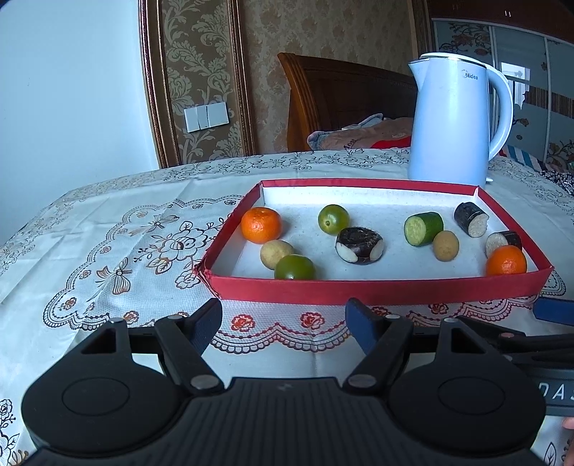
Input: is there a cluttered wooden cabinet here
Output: No
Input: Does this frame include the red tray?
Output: Yes
